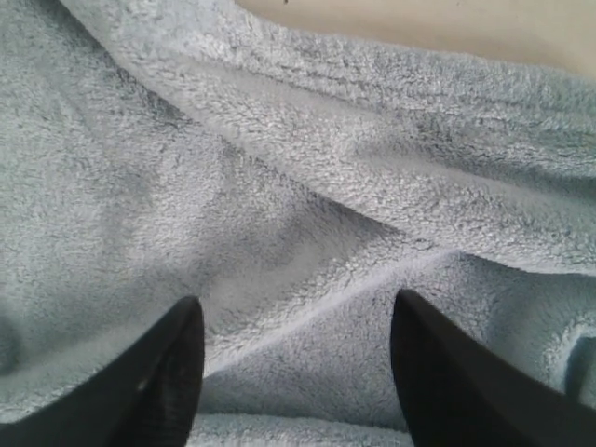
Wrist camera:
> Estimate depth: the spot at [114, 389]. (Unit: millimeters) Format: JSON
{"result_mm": 74}
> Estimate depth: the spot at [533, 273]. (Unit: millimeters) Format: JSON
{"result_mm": 183}
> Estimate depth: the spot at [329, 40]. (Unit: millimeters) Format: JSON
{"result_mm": 171}
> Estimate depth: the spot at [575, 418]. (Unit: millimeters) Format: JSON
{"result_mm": 65}
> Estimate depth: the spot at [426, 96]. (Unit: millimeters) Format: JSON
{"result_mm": 174}
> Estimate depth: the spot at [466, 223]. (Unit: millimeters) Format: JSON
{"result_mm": 180}
